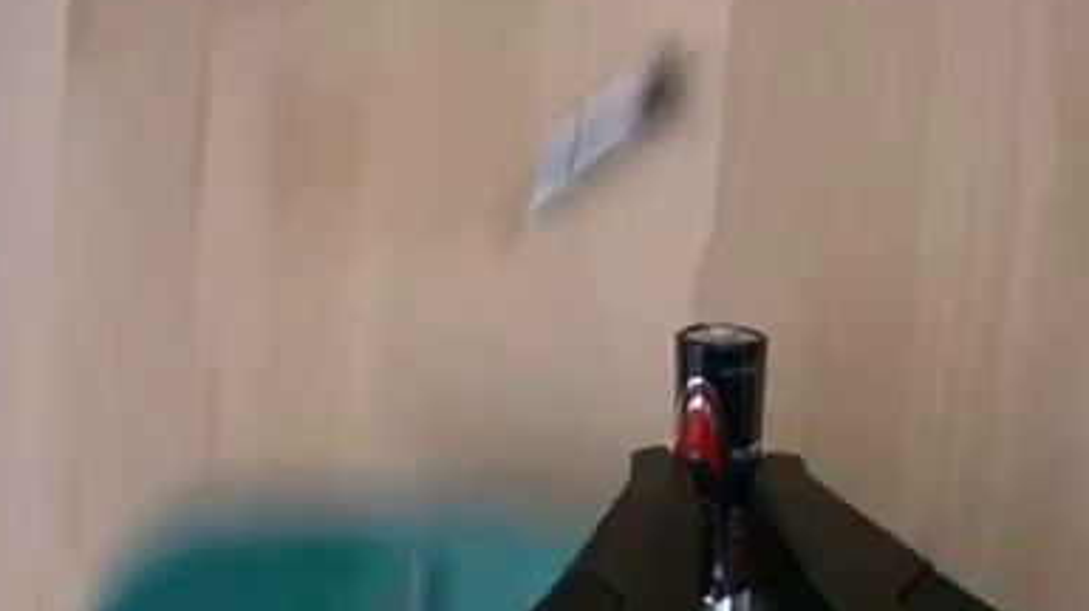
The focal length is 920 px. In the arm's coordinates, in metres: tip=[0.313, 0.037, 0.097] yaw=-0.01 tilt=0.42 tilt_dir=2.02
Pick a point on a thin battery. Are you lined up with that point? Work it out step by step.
Thin battery: at (620, 111)
Spot straight below the gripper: (783, 439)
Gap right in the image ~ -0.038 m
Gap up in the image ~ 0.078 m
Image right, in the arm's axes = (cos(yaw), sin(yaw)) = (cos(-0.01), sin(-0.01)) = (1.000, -0.010)
Image up, in the arm's axes = (-sin(yaw), cos(yaw)) = (0.010, 1.000)
Move = gap right * image right + gap up * image up = -0.038 * (1.000, -0.010) + 0.078 * (0.010, 1.000) = (-0.037, 0.078) m
Goal = tip + move = (0.313, 0.037) + (-0.037, 0.078) = (0.276, 0.115) m
Distance to move = sqrt((-0.037)**2 + 0.078**2) = 0.086 m
Lined up (within 0.02 m)? 0.086 >= 0.02, so no
